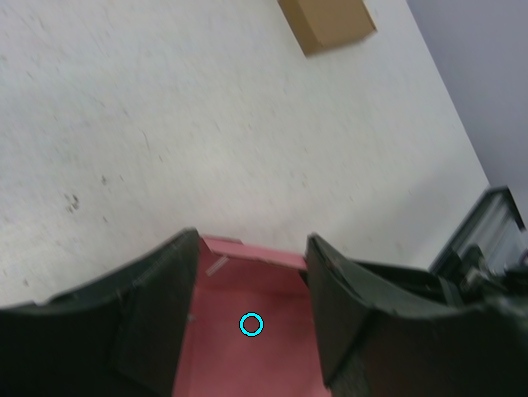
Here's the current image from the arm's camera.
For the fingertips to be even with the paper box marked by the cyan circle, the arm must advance 1.2 cm.
